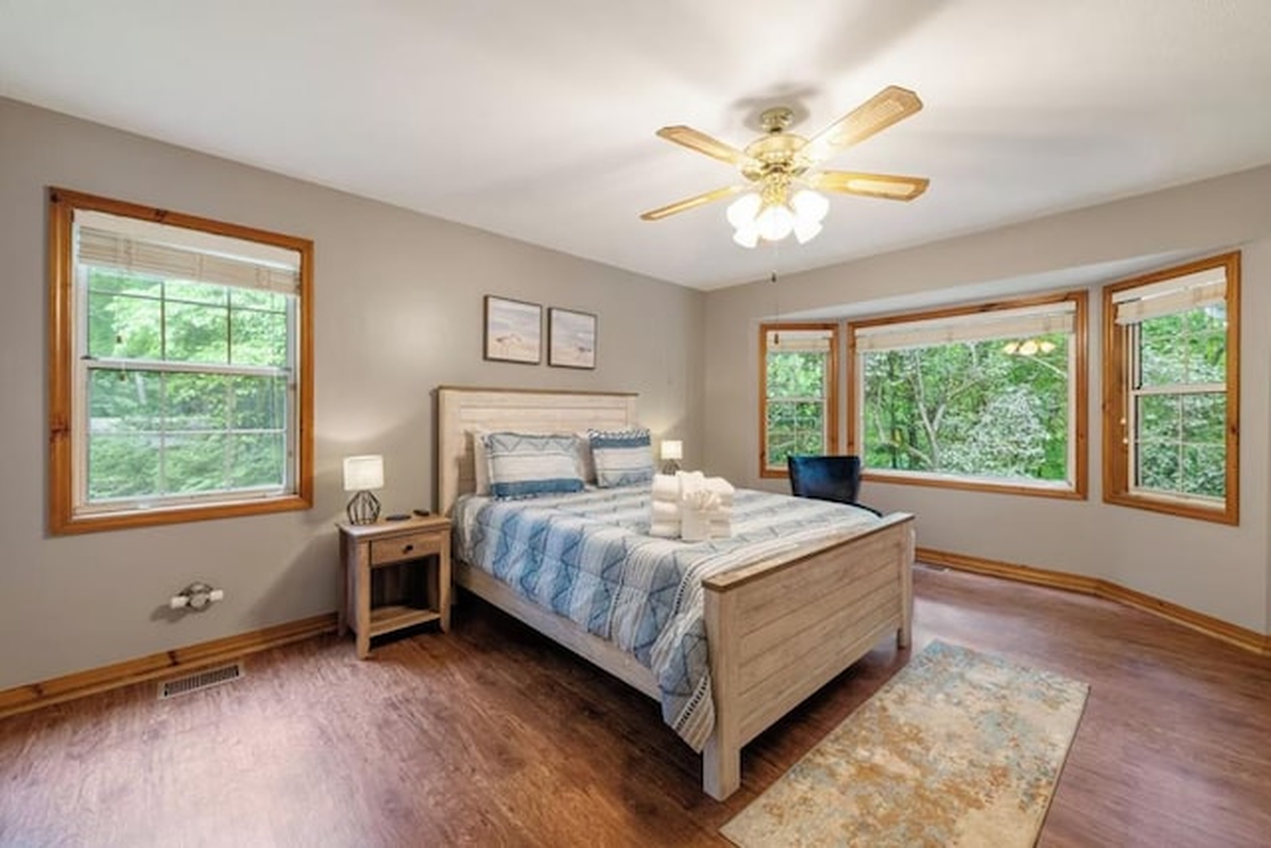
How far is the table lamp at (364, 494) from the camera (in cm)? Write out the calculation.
Opposite edges: (363, 455), (363, 525)
True span ≈ 37.5 cm
Apparent span = 525 - 455 = 70 px
Focal length ≈ 520 px
Depth = focal length × true span / apparent span = 520 × 37.5 / 70 = 278.6 cm
